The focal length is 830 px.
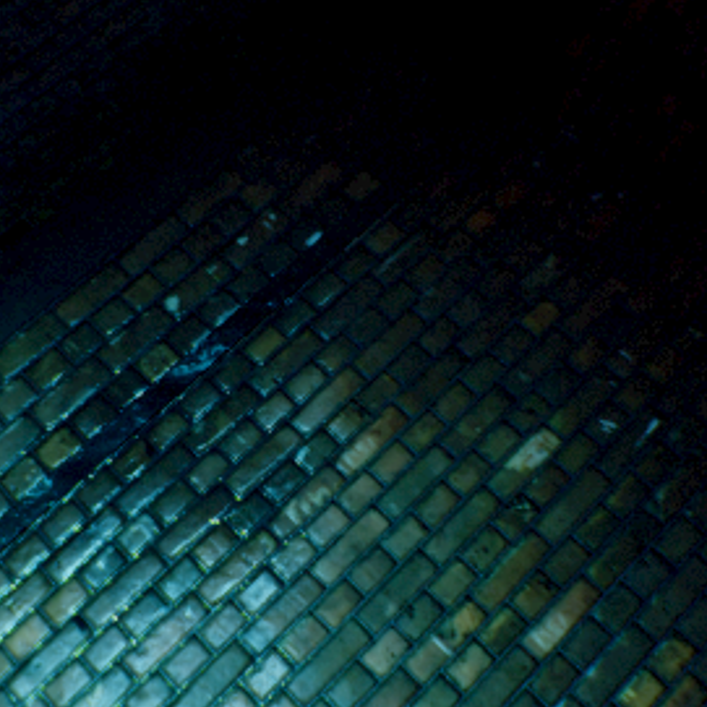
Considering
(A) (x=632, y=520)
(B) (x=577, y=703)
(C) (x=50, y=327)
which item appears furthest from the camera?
(C) (x=50, y=327)

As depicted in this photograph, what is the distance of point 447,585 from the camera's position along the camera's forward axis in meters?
2.42

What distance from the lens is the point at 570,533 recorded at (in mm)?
2499

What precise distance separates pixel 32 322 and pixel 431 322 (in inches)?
51.9

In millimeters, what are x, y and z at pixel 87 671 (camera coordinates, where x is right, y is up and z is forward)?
(-760, -914, 2258)

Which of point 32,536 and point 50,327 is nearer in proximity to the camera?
point 32,536

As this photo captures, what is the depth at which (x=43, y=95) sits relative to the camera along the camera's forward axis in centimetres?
308

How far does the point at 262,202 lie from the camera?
9.63 ft

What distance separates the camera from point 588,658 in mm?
2353

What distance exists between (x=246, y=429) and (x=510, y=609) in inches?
37.2

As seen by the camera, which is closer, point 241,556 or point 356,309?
point 241,556

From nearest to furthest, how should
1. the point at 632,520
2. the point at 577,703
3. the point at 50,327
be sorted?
1. the point at 577,703
2. the point at 632,520
3. the point at 50,327

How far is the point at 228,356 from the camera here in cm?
268

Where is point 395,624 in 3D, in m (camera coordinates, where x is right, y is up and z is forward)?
(0.11, -0.79, 2.36)

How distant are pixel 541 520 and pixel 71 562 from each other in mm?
1403

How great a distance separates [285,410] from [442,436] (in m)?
0.49

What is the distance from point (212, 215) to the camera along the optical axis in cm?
291

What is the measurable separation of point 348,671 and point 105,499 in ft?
2.90

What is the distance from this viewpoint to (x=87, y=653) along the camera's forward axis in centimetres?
228

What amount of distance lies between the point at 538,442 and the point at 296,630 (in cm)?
93

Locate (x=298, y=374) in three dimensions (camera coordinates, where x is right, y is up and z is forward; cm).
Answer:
(-18, -8, 267)

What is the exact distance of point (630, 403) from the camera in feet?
8.79
